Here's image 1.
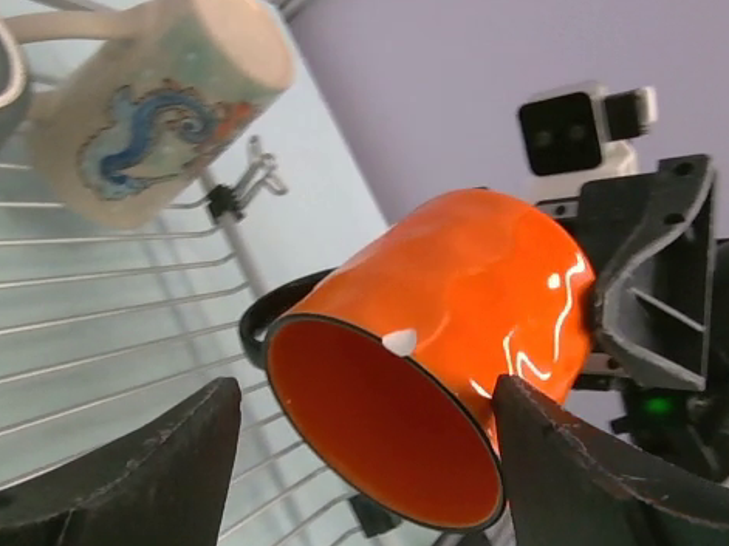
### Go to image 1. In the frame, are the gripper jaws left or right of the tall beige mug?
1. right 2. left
1. right

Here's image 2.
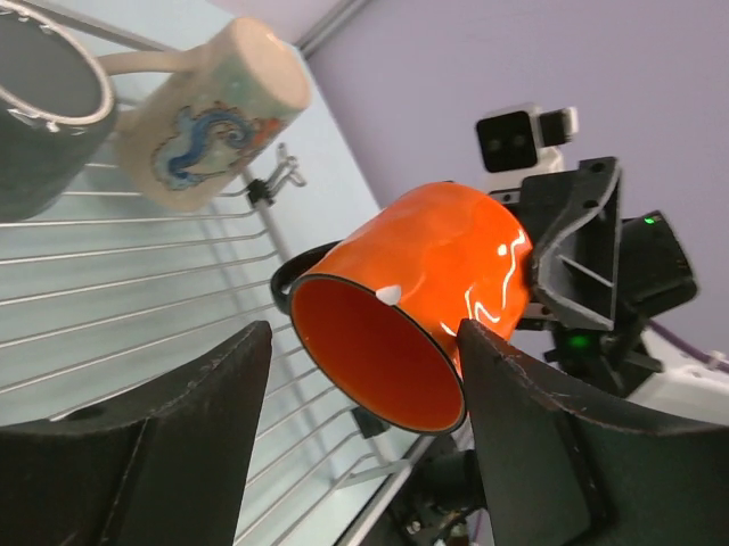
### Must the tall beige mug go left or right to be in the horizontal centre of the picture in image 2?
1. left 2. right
2. right

